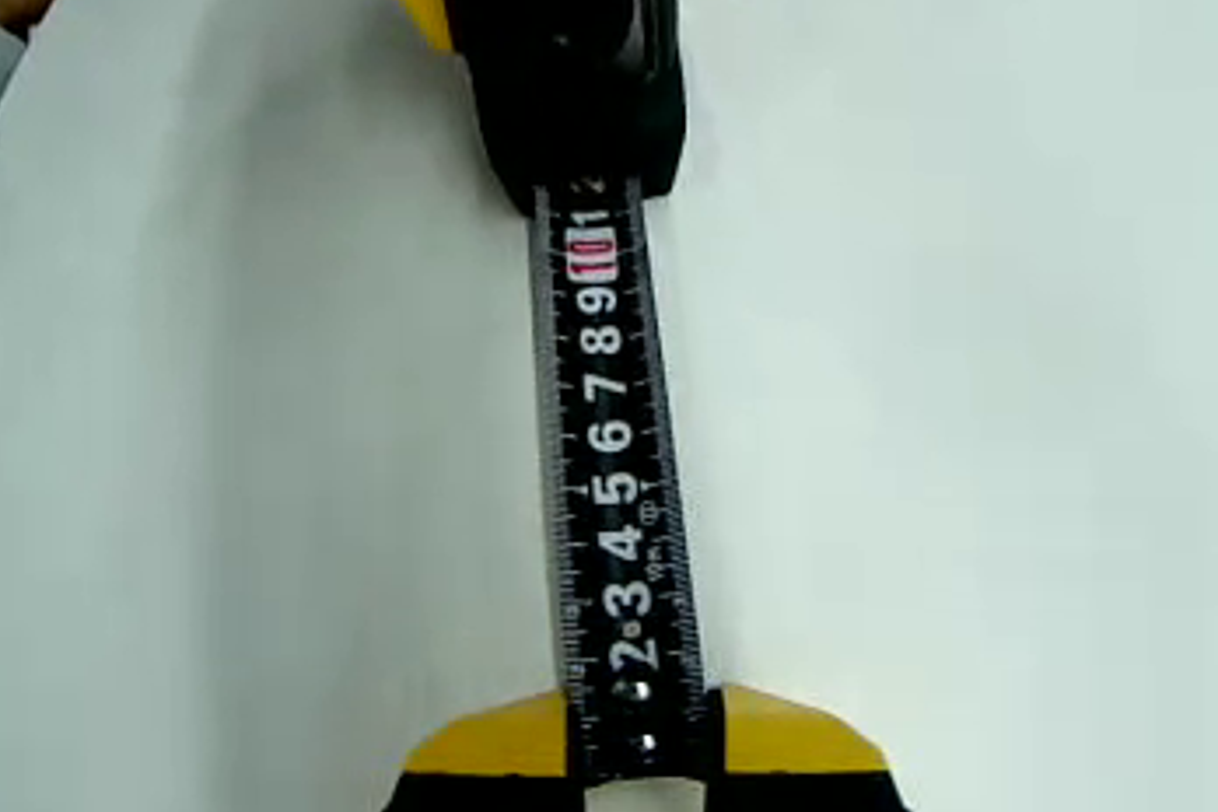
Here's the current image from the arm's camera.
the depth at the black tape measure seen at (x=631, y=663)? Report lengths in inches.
4.6
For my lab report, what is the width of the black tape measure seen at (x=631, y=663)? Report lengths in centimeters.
2.3
